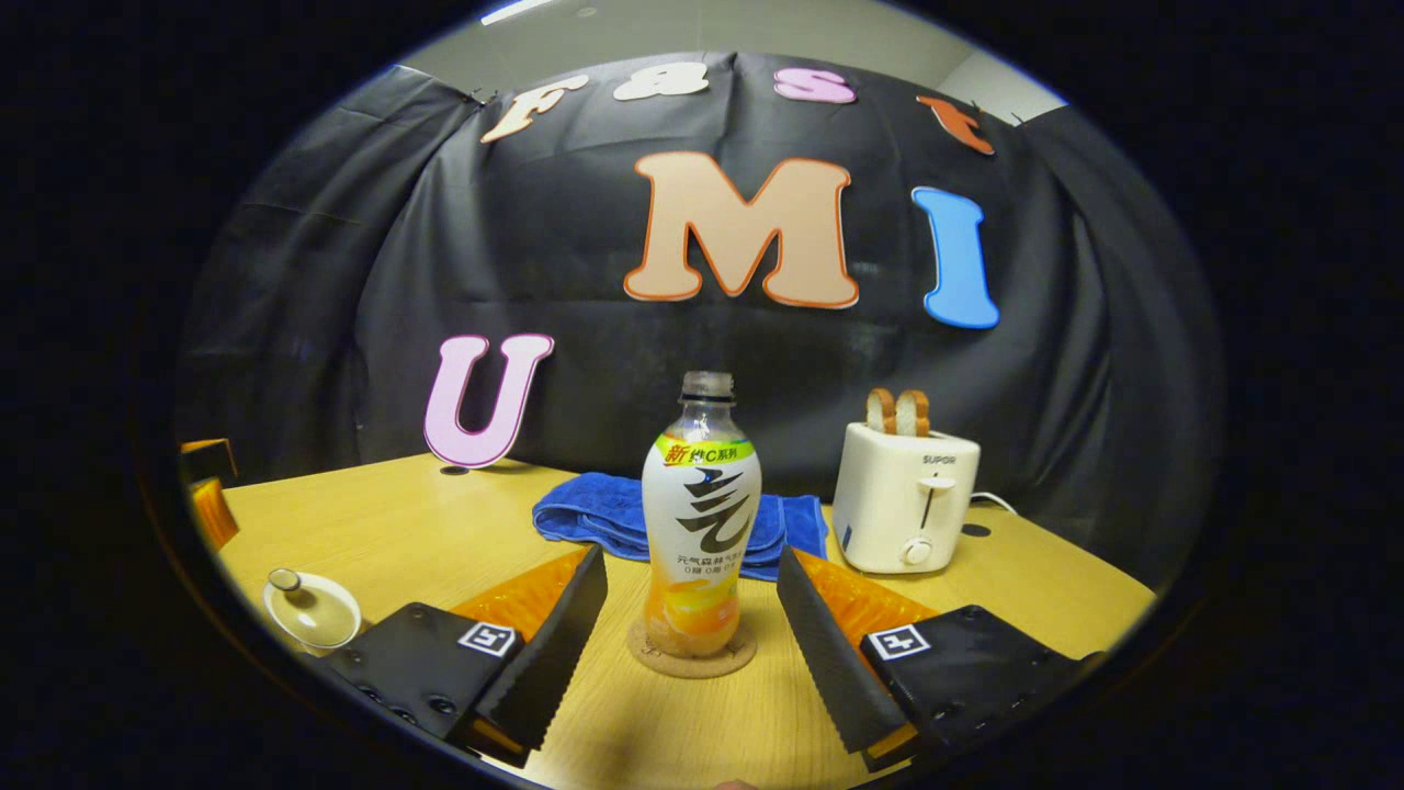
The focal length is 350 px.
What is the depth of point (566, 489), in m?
0.441
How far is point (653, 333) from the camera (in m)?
0.601
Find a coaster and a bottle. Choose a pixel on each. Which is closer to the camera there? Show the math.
Coaster: pixel (719, 665), depth ≈ 18.3 cm
Bottle: pixel (699, 464), depth ≈ 15.1 cm
Compare the depths: 15.1 < 18.3
Closer to the camera: bottle
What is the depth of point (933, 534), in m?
0.280
